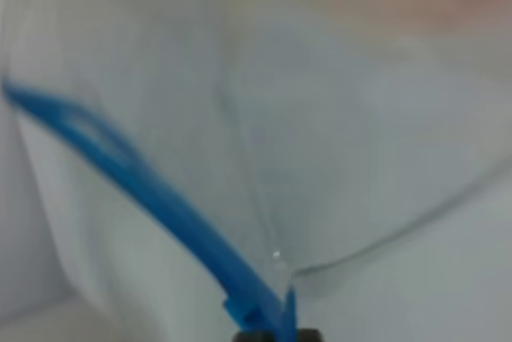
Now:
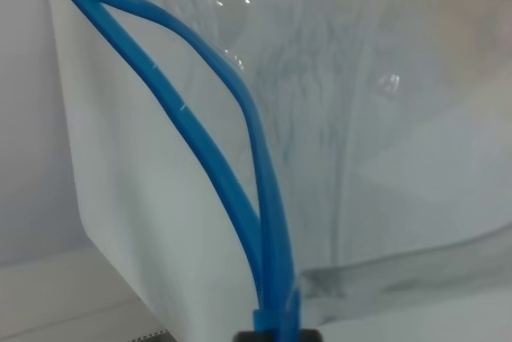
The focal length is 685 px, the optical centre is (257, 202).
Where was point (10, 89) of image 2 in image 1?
out of view
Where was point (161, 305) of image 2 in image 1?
[145, 338]
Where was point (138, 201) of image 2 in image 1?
[110, 241]
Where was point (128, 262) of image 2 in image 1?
[110, 301]
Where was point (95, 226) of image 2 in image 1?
[77, 270]
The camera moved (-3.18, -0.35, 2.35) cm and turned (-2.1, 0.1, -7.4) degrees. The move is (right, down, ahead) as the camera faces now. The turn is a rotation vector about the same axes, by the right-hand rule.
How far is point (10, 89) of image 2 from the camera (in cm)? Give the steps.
In image 1: out of view, so can't triangulate
Depth: about 76.7 cm
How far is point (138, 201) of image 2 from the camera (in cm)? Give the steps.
In image 1: (110, 241)
Lens distortion: small
Without the rotation = (110, 241) rotated by (2.1, -0.1, 7.4) degrees = (107, 197)
Parallax in x = 107 - 138 = -31 px
Pixels from centre = 107 - 257 = -150 px
Depth = (focal length * move right - pixels from centre * move ahead) / parallax = (685 * (-3.18) - (-150) * 2.35) / (-31) = (-2178.3 - (-352.5)) / (-31) = -1825.8 / (-31) = 58.9 cm
